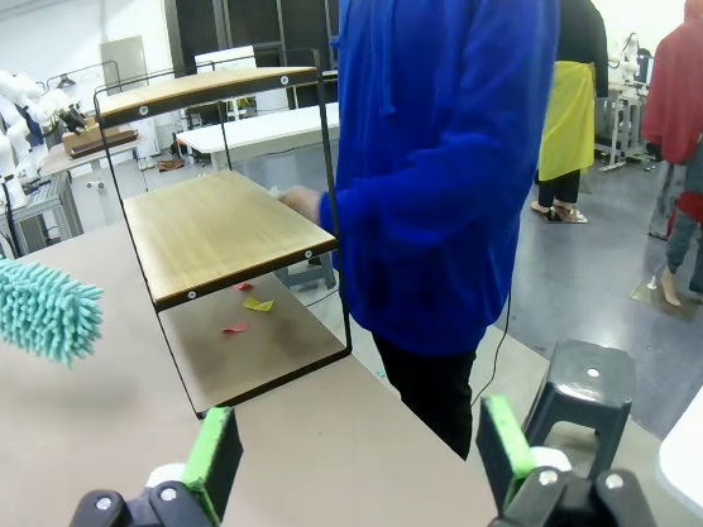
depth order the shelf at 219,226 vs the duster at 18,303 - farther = shelf
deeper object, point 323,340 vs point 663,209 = point 663,209
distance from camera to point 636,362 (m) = 1.56
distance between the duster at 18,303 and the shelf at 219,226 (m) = 0.27
